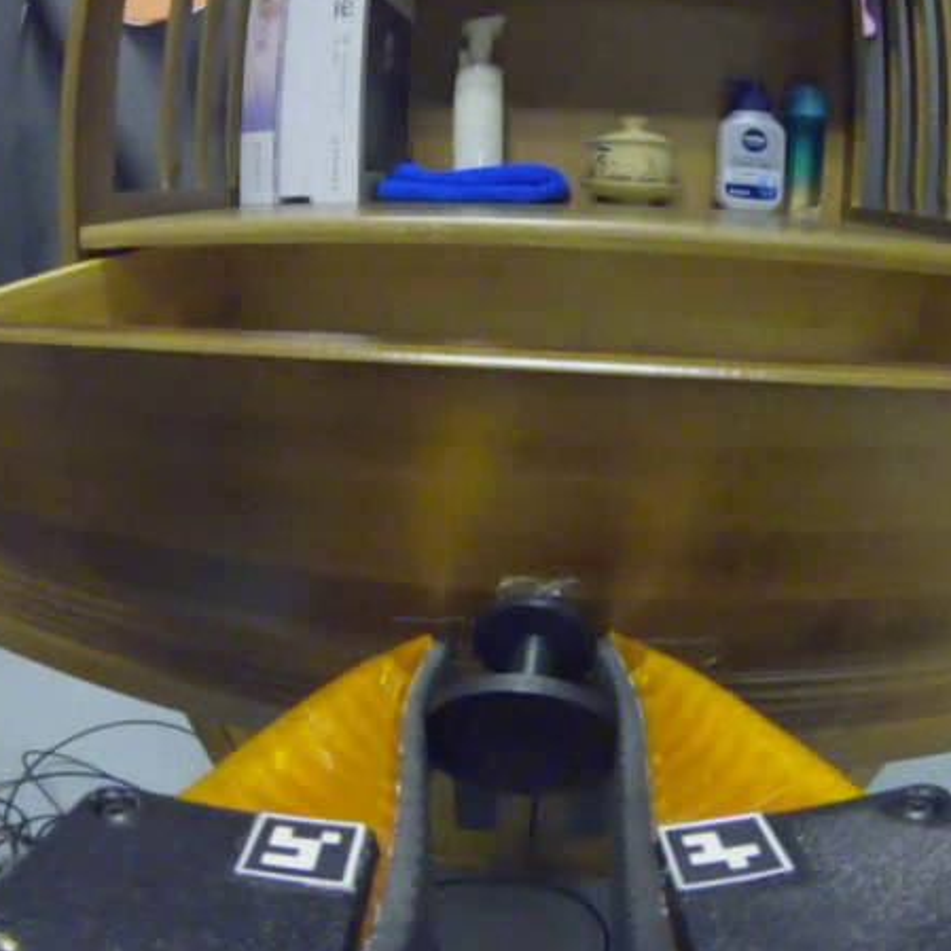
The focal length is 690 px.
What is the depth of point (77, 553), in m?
0.150
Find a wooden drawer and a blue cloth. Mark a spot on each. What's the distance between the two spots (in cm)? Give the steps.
Wooden drawer: at (922, 503), depth: about 13.8 cm
Blue cloth: at (498, 185), depth: about 48.1 cm
Offset in the image plane: about 22.8 cm
Depth offset = 48.1 - 13.8 = 34.3 cm
Total distance = sqrt(offset in the image plane^2 + depth offset^2) = sqrt(22.8^2 + 34.3^2) = 41.2 cm
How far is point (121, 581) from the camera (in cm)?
15.2
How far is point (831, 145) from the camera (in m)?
0.583
